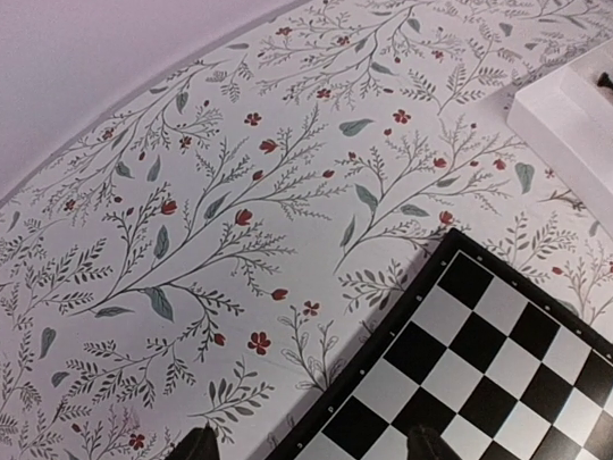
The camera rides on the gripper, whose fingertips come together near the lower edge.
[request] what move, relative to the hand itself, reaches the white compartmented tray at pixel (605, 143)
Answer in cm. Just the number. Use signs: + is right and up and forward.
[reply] 29.5, 5.5, 25.7
